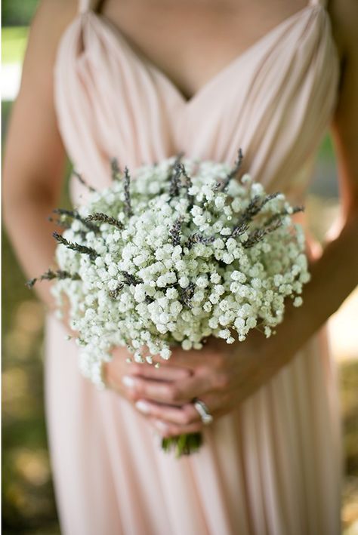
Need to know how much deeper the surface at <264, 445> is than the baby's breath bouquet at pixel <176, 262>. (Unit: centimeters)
The surface at <264, 445> sits deeper in the scene than the baby's breath bouquet at pixel <176, 262>, by 32.6 cm.
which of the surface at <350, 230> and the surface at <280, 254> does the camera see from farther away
In terms of distance to the camera, between the surface at <350, 230> and the surface at <280, 254> the larger belongs to the surface at <350, 230>.
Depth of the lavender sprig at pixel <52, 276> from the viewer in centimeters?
From where the picture was taken, the lavender sprig at pixel <52, 276> is about 94.3 cm away.
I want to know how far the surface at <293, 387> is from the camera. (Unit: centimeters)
Looking through the camera, the surface at <293, 387> is about 124.1 cm away.
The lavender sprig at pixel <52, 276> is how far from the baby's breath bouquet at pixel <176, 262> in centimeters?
The segment joining the baby's breath bouquet at pixel <176, 262> and the lavender sprig at pixel <52, 276> has a length of 15.9 cm.
